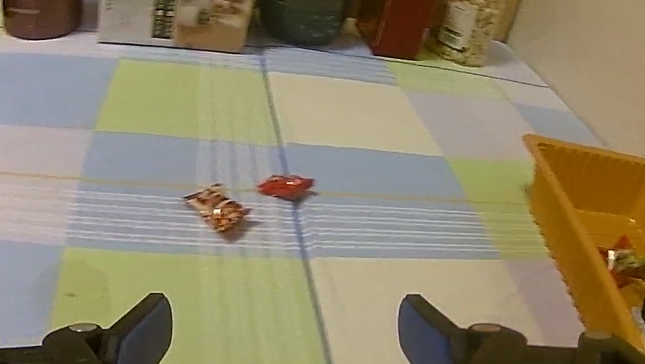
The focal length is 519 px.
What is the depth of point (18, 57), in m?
0.528
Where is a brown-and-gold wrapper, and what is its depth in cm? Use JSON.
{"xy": [218, 211], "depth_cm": 38.4}
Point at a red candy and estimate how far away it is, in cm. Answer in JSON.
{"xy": [285, 187], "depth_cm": 42.4}
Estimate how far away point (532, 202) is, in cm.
46.4
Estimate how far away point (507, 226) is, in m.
0.447
